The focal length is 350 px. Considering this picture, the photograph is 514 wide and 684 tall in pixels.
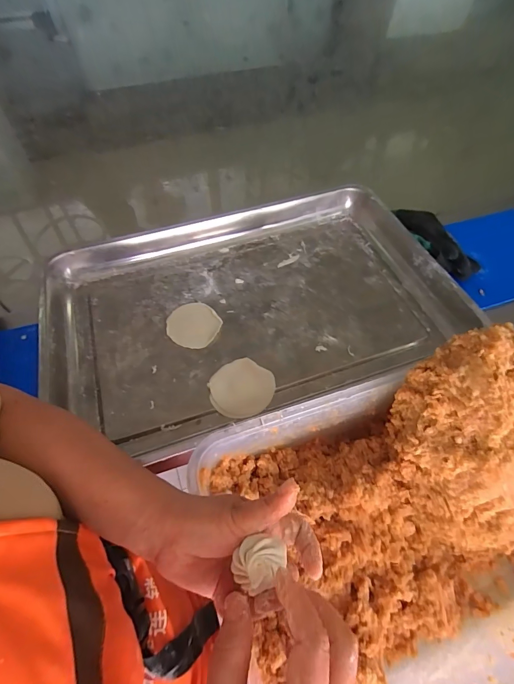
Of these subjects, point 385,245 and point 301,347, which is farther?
point 385,245

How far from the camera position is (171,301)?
1.834 ft

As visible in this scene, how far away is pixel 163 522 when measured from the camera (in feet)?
0.840

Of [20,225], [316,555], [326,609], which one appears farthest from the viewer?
[20,225]

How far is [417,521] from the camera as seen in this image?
0.401 metres

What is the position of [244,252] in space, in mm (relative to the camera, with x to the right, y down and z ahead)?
(-23, -160, 623)

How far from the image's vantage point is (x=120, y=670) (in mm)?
239

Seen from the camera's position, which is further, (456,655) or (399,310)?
(399,310)

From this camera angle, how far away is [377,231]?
2.044ft

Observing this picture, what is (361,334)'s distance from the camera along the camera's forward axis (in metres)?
0.527

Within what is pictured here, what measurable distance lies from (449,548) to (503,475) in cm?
16.2

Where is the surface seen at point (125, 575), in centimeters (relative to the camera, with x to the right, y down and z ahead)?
(-12.0, 21.4, 31.7)

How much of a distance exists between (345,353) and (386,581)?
0.275 m

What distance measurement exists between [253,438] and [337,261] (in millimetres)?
363

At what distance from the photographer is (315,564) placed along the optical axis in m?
0.254

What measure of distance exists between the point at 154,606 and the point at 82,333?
36.9 cm

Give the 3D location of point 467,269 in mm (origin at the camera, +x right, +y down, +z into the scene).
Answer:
(344, -118, 566)

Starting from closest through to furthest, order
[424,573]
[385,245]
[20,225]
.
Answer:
[424,573] < [385,245] < [20,225]

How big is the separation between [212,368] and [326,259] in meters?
0.284

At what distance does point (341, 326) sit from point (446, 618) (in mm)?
359

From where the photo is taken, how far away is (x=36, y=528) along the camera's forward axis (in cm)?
22.0

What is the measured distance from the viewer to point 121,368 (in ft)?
1.617

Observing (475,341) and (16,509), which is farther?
(475,341)
